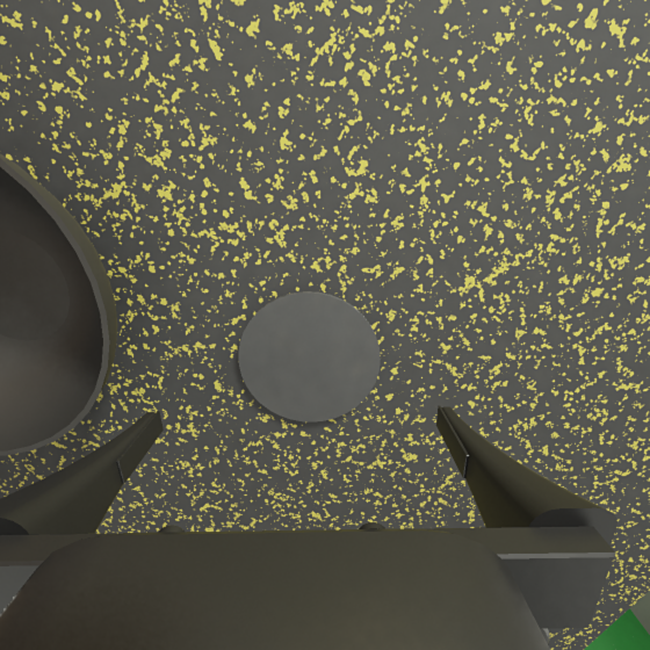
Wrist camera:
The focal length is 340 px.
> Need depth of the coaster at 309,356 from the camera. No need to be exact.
Looks like 22 centimetres.
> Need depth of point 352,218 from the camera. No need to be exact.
Looks like 19 centimetres.
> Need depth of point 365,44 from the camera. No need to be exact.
Looks like 17 centimetres.
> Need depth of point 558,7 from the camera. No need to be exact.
Looks like 16 centimetres.
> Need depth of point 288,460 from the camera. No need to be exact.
Looks like 25 centimetres.
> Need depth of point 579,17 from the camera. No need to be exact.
Looks like 16 centimetres.
